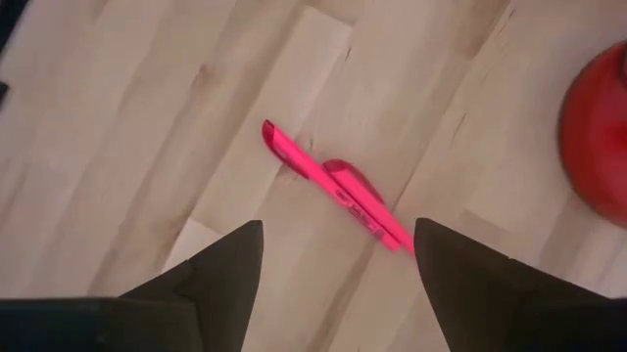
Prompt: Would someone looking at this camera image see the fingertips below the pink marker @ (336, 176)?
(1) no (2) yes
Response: 2

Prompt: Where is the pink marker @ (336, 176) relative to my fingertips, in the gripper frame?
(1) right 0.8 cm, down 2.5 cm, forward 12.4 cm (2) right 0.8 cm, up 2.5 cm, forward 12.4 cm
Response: 1

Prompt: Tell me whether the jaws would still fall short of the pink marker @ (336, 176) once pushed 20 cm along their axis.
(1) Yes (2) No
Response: 2

